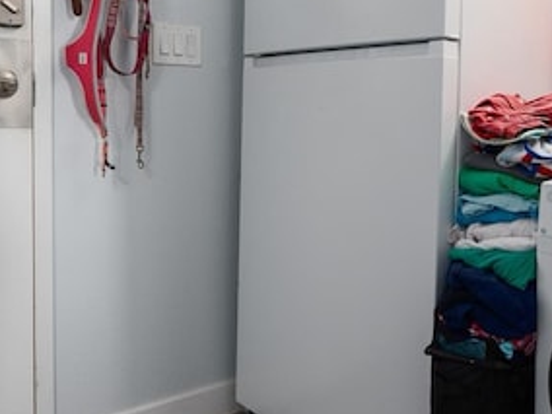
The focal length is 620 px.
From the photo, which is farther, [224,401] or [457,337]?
[224,401]

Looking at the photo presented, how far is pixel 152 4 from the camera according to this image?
1663 millimetres

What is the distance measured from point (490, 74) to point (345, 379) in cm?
80

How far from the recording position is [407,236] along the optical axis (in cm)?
136

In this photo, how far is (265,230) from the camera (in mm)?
1741

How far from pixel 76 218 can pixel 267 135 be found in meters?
0.55

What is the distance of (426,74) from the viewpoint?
1285mm

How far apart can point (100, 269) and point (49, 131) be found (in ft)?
1.30

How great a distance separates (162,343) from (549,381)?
1.06 meters

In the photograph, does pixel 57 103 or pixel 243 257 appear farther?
pixel 243 257

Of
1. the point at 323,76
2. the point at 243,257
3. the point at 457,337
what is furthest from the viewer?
the point at 243,257

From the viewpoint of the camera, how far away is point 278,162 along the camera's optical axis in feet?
5.48

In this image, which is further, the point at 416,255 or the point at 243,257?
the point at 243,257

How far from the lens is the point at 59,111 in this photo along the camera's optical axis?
5.08ft

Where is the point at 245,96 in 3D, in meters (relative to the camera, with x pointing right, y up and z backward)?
(-0.09, 0.32, -1.77)

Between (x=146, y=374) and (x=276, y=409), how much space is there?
14.8 inches

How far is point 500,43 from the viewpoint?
1.39 m

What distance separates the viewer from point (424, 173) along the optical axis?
1.31m

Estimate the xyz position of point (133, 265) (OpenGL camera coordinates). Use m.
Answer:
(-0.39, -0.15, -1.75)

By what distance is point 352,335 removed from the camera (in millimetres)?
1518

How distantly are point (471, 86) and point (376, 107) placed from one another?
8.3 inches

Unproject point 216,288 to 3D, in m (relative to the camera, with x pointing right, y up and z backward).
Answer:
(-0.18, -0.24, -1.94)

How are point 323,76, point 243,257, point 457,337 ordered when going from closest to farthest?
point 457,337 → point 323,76 → point 243,257
